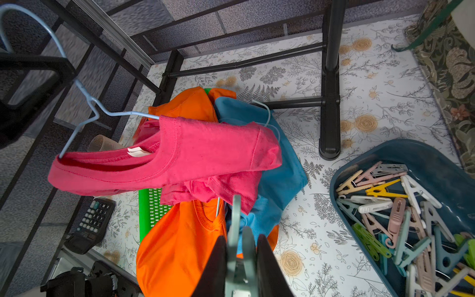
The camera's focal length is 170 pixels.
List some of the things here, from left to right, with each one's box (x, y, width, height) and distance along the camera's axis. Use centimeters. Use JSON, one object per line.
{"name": "pink shirt", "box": [48, 116, 234, 97], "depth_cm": 23.0}
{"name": "green plastic basket", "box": [139, 189, 33, 53], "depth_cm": 37.8}
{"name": "black clothes rack", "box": [153, 0, 194, 160], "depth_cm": 35.6}

